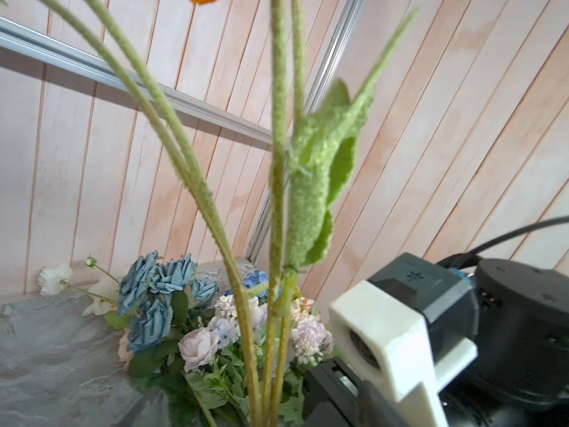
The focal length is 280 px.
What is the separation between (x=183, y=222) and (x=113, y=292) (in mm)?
240

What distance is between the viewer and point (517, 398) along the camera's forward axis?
0.165 metres

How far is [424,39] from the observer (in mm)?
747

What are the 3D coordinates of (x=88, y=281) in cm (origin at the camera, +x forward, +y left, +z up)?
(56.0, 41.8, -13.5)

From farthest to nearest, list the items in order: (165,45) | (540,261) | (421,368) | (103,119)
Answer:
1. (540,261)
2. (165,45)
3. (103,119)
4. (421,368)

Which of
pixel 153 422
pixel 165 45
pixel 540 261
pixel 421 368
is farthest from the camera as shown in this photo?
pixel 540 261

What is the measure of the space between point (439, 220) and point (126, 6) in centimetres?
75.2

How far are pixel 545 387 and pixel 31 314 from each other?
61.7 centimetres

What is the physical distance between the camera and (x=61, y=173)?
0.454 m

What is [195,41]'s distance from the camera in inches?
21.80

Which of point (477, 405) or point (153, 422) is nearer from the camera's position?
point (153, 422)

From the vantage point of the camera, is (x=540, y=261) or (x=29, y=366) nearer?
(x=29, y=366)

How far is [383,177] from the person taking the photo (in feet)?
2.599

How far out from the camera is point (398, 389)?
0.338 feet

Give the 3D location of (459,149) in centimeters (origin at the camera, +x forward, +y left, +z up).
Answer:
(70.7, -39.9, 13.5)

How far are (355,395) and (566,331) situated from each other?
0.106m

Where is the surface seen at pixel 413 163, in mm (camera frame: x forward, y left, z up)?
(756, -319, 112)

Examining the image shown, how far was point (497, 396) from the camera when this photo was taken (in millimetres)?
168

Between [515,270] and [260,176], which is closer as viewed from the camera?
[515,270]

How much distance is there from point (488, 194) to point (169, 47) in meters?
0.722

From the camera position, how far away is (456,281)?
11.1 centimetres

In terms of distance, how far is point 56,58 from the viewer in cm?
36.2

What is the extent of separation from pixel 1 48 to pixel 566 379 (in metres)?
0.619
